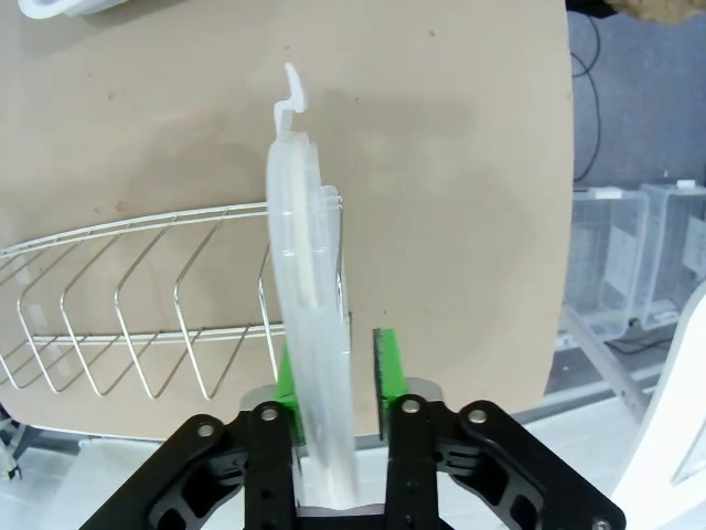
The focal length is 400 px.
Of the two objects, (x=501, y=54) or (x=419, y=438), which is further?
(x=501, y=54)

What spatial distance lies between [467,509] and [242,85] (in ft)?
4.560

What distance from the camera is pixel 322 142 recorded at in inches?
9.27

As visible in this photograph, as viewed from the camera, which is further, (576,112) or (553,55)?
(576,112)

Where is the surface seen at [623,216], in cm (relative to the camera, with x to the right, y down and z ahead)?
(92.0, -18.3, 113.8)

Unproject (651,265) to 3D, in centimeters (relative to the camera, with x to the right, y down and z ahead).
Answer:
(103.8, -1.9, 112.3)

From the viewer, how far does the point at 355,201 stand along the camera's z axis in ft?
0.821

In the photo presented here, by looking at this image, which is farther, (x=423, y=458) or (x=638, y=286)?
(x=638, y=286)

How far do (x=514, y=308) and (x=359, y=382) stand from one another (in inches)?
5.24

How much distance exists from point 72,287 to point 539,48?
0.386 m

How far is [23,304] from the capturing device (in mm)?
274

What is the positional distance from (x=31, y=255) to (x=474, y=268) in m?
0.353

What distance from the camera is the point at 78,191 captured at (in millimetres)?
239

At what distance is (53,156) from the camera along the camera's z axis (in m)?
0.227

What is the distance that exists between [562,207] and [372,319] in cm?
15.8

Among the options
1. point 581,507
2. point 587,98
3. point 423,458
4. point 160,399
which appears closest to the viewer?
point 581,507

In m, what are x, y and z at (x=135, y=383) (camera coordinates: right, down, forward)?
(-0.191, 0.099, 0.306)

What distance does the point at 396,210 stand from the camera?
25.4cm

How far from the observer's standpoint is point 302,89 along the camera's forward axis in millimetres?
222

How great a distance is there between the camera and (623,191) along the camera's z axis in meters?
1.074

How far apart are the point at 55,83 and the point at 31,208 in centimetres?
10.0

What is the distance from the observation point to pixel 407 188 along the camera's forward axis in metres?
0.248

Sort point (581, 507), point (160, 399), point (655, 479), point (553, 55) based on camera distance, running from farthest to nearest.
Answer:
point (655, 479) > point (160, 399) > point (553, 55) > point (581, 507)
